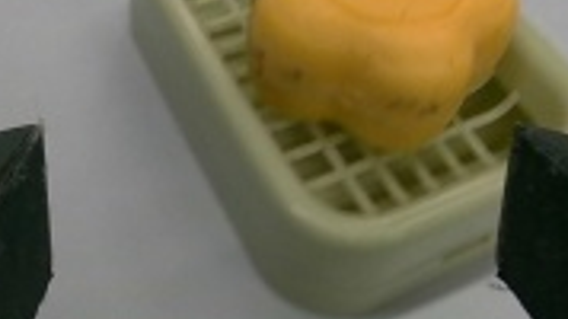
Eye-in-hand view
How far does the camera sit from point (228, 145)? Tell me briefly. Looks like 161 mm.
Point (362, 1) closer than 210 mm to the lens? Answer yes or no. Yes.
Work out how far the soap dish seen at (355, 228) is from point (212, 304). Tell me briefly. Roughly 42 mm.
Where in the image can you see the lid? No lid in view, so I can't say.
